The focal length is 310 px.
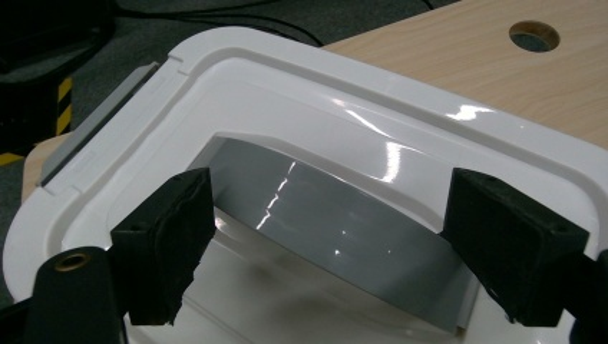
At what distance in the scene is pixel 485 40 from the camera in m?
0.34

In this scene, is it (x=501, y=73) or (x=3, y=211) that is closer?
(x=501, y=73)

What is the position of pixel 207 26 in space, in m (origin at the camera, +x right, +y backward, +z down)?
(-0.427, -1.364, -0.642)

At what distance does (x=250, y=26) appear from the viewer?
1342 mm

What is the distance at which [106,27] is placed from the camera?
4.464ft

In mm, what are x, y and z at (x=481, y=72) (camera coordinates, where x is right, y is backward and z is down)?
(183, -319, -103)

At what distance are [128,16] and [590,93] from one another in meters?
1.71

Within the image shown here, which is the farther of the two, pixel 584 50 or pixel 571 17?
pixel 571 17

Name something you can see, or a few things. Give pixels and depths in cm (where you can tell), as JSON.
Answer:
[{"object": "grey handle", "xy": [337, 237]}, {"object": "wooden table", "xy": [459, 58], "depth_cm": 33.0}]

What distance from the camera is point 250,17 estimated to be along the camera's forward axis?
1369mm

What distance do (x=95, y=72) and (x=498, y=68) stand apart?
58.00 inches

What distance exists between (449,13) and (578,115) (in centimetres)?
17.5

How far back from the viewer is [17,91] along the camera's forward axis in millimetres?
1207

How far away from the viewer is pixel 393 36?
1.155 feet

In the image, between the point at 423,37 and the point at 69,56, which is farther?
the point at 69,56

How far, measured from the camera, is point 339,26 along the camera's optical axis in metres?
1.30

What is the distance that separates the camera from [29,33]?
1244mm

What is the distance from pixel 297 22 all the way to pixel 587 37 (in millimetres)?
1169
